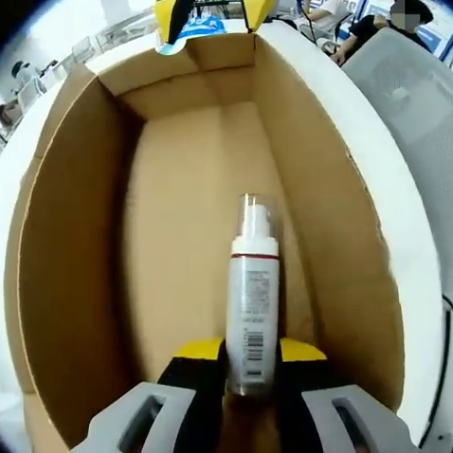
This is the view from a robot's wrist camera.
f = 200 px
- estimated width of the small white tube at pixel (252, 320) (centimetres): 2.7
- the small white tube at pixel (252, 320) z-depth (centimetres): 10.0
- lens-to-cardboard shoe box at pixel (153, 144) distance (centimetres): 16.0
